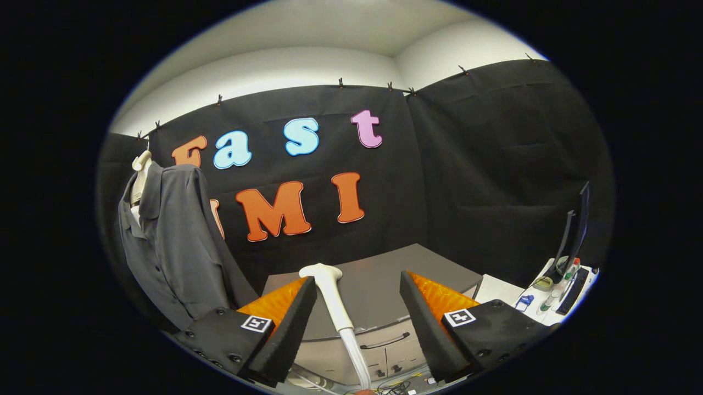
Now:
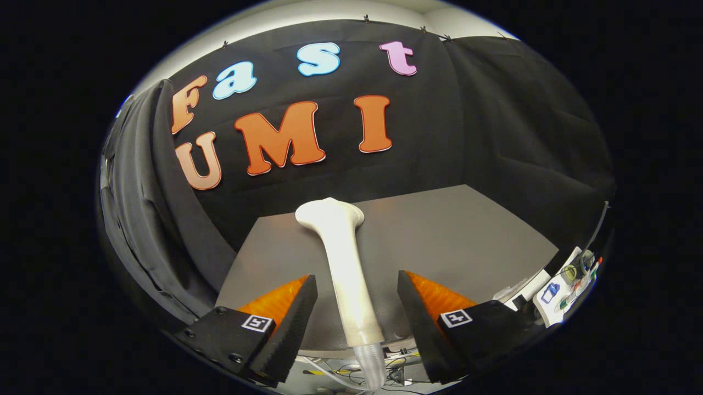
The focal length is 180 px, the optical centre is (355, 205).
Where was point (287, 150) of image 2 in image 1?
[280, 222]
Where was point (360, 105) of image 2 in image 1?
[337, 183]
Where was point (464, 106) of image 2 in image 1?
[425, 168]
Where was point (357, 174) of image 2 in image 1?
[337, 240]
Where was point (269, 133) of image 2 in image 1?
[265, 207]
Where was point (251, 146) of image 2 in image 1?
[250, 217]
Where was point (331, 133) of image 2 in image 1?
[315, 207]
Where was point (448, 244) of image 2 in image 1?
[395, 288]
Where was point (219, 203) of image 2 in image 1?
hidden
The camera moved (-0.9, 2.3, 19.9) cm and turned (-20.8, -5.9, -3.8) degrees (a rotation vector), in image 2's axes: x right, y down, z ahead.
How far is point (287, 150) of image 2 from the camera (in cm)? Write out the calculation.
Match in image 1: (280, 222)
Lens distortion: too large to triangulate
Depth by eye ≈ 68.0 cm
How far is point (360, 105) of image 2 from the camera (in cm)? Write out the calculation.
Match in image 1: (337, 183)
Lens distortion: too large to triangulate
Depth by eye ≈ 75.9 cm
